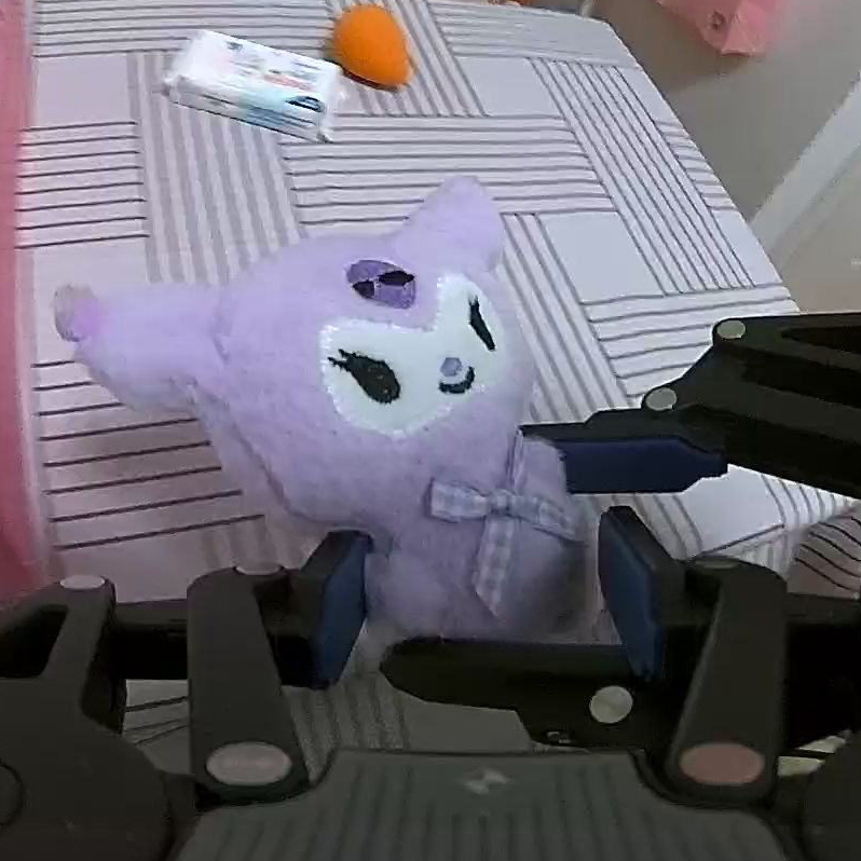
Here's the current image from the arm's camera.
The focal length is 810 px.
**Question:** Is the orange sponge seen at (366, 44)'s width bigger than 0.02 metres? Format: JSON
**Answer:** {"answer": true}

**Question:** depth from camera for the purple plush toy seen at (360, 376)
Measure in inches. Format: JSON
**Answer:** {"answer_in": 5.7}

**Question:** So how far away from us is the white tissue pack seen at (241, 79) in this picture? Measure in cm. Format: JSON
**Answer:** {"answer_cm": 37.4}

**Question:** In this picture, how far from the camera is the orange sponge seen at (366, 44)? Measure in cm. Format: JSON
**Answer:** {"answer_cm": 41.6}

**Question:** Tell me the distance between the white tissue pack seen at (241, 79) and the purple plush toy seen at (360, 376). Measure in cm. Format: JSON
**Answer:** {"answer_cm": 28.5}

